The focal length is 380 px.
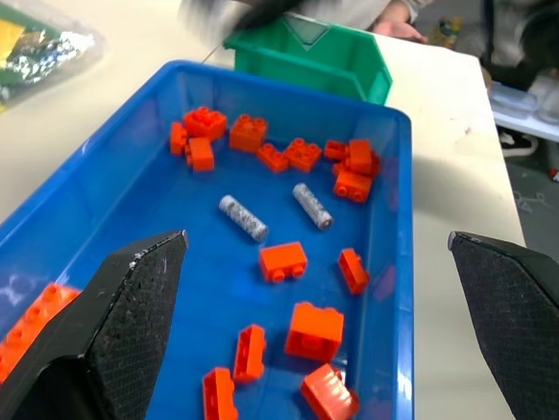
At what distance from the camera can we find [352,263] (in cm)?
27.0

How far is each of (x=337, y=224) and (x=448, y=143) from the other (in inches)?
8.91

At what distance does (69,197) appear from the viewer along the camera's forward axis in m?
0.24

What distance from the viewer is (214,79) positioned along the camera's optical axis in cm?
35.8

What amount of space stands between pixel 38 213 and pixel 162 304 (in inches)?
7.10

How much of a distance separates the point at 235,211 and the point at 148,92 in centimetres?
12.7

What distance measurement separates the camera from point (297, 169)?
357mm

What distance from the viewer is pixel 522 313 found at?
0.232ft

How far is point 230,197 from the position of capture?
11.96 inches

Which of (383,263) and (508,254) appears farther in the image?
(383,263)

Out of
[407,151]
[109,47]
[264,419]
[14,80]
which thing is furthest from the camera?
[109,47]

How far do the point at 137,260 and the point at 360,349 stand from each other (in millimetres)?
193

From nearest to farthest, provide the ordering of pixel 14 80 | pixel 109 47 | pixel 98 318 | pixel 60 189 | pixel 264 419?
pixel 98 318 → pixel 264 419 → pixel 60 189 → pixel 14 80 → pixel 109 47

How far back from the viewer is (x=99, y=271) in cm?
7.1

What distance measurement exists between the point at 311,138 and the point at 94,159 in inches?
7.82

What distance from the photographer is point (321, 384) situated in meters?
0.21

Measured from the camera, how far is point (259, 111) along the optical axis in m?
0.37

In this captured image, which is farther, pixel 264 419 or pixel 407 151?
pixel 407 151

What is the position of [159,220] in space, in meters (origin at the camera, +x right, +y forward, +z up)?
(-0.092, 0.294, -0.008)

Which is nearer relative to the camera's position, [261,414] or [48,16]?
[261,414]

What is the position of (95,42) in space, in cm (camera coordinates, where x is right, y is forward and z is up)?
(-22.0, 45.7, 20.0)

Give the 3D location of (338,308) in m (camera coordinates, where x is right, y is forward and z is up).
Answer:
(0.040, 0.257, -0.067)

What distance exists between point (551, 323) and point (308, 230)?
9.62 inches
